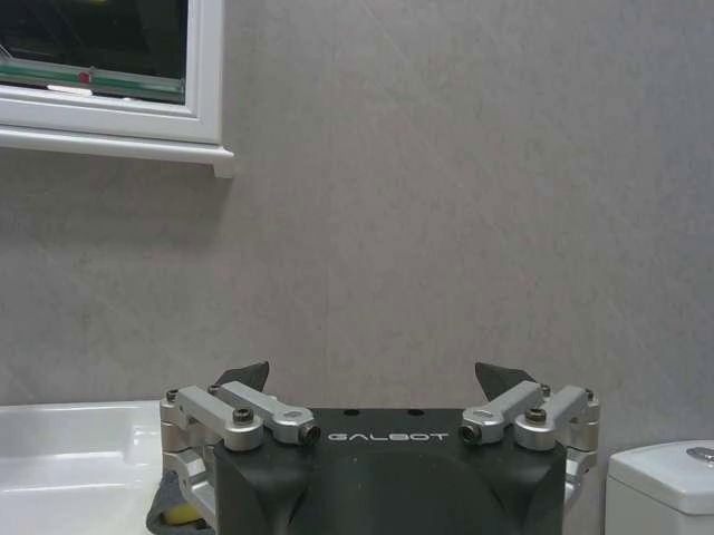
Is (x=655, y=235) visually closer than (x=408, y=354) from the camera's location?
No

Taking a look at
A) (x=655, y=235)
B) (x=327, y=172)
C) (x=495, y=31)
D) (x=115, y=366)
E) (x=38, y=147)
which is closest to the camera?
(x=38, y=147)

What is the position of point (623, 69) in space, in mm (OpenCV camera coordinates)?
(592, -439, 935)

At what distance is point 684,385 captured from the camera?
3.159 feet

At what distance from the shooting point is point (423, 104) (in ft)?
2.693

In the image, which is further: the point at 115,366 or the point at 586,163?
the point at 586,163

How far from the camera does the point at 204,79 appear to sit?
2.004ft

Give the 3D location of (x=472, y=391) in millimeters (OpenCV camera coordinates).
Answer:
(235, 234, 838)

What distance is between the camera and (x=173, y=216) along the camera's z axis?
0.709 metres

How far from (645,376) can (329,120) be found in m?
0.859

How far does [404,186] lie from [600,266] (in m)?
0.467

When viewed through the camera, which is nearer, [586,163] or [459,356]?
[459,356]

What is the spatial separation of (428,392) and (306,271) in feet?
1.070

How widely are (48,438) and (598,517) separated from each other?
103.2cm

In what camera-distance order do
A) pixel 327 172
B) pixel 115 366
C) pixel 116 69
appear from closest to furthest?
pixel 116 69 < pixel 115 366 < pixel 327 172

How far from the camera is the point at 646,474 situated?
0.809m

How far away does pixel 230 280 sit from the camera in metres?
0.731

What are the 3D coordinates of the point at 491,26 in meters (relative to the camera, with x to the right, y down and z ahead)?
(0.280, -0.489, 0.858)

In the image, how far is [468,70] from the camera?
84.4 cm

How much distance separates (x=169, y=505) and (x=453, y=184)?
0.683 metres

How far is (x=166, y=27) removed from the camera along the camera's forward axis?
0.637m

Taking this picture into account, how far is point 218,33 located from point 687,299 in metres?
1.091

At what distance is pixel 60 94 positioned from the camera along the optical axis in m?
0.574
